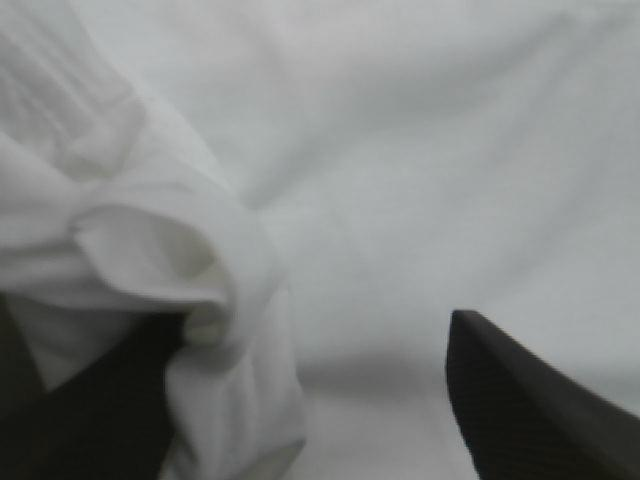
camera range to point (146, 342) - 9.9 centimetres
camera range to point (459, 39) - 14.0 centimetres
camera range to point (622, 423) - 7.2 centimetres
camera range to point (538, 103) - 14.9 centimetres
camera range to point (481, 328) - 10.5 centimetres
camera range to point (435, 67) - 14.1 centimetres
